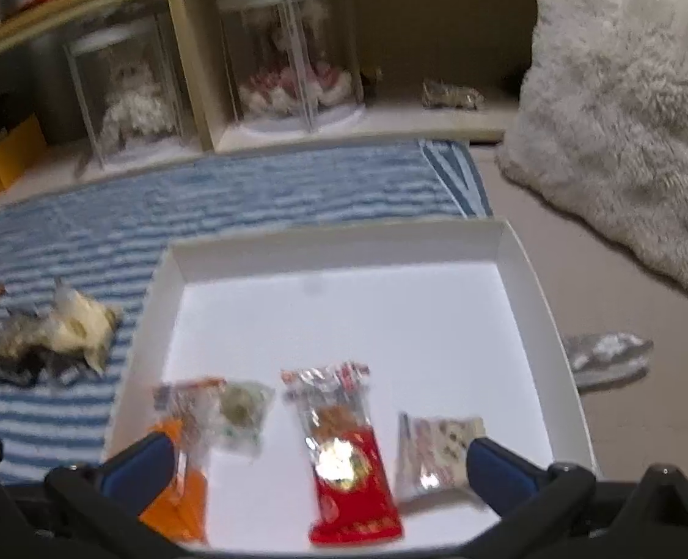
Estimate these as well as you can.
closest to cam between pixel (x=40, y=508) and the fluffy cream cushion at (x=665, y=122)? pixel (x=40, y=508)
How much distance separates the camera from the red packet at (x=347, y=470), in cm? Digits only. 26.6
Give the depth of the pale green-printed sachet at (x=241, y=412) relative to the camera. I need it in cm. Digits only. 31.1
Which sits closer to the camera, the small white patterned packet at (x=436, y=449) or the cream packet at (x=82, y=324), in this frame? small white patterned packet
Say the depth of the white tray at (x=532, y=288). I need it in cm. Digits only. 34.6
